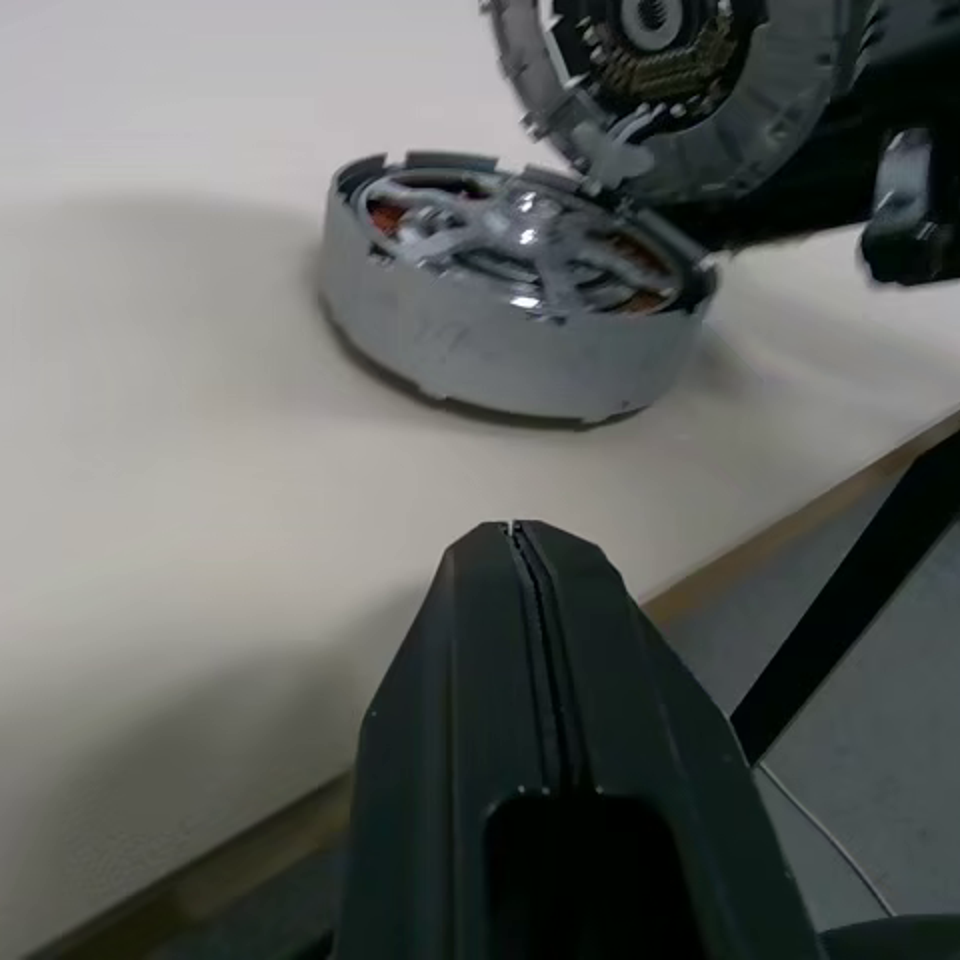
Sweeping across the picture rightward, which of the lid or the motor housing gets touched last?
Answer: The lid
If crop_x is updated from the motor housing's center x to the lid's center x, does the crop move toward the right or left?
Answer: Right
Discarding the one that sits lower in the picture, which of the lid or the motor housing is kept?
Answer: The lid
